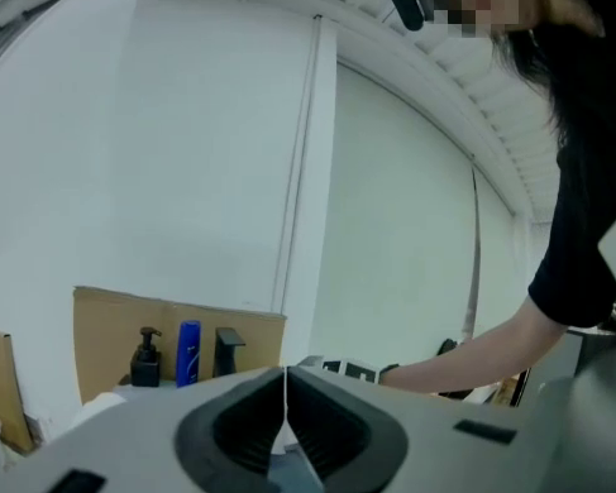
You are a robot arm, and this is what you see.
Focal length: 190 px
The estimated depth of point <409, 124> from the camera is 1.195 meters.
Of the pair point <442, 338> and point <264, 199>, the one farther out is point <442, 338>.
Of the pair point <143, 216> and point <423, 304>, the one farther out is point <423, 304>.
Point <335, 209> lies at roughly 0.822 meters from the camera.
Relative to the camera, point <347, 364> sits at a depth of 0.217 meters.
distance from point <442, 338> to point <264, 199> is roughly 1.454 meters
